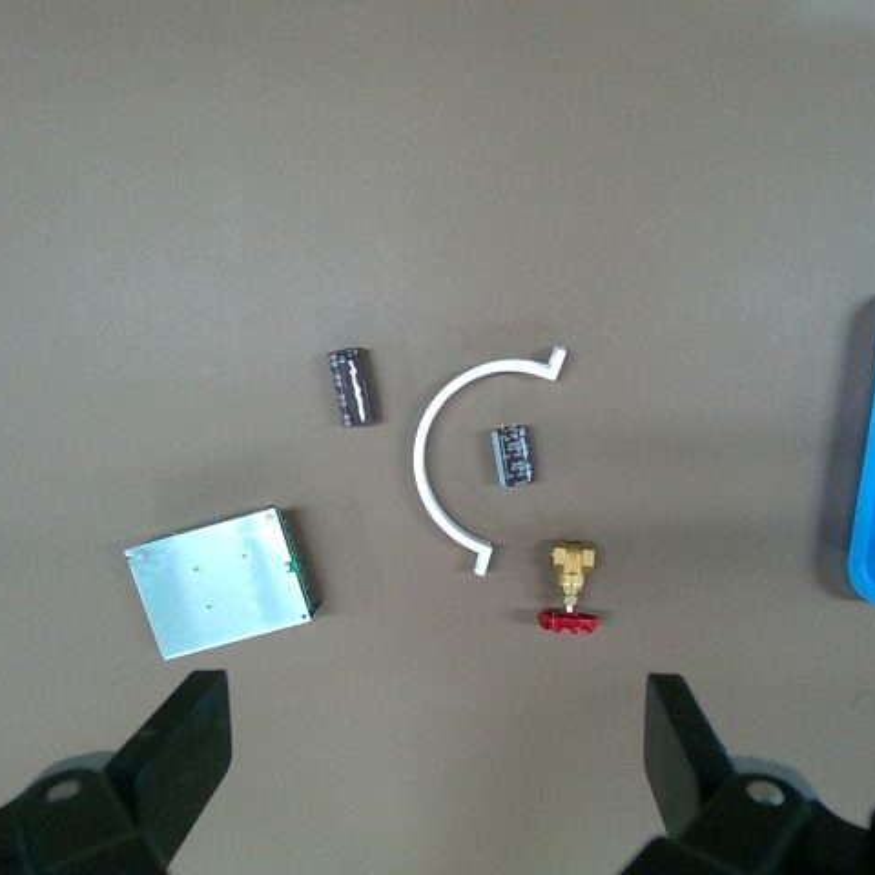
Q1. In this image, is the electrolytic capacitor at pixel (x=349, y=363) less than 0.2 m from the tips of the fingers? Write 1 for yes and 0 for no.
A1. 0

